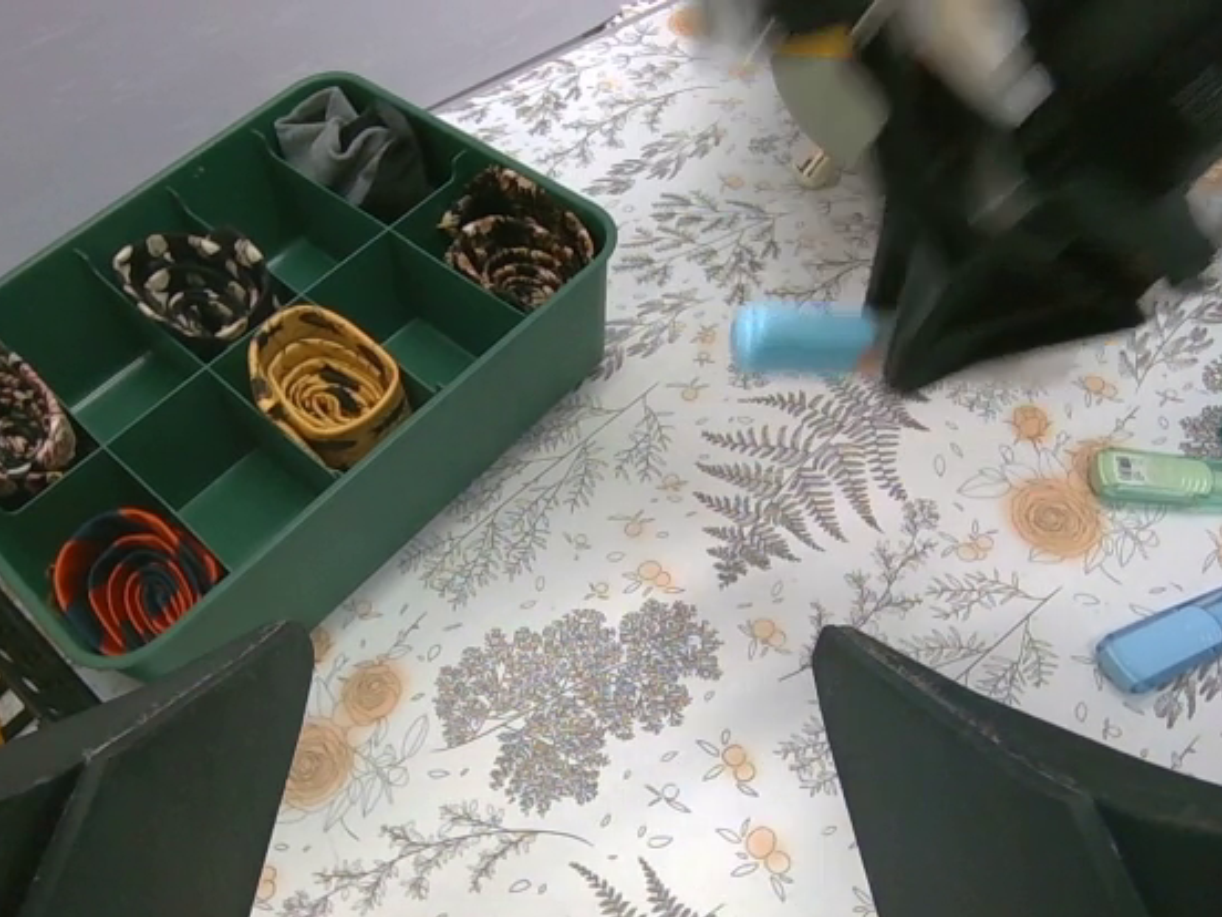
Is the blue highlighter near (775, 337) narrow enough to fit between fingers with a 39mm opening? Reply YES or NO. YES
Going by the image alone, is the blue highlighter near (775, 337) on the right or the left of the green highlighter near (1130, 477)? Left
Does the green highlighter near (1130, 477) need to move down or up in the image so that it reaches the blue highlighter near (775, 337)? Up
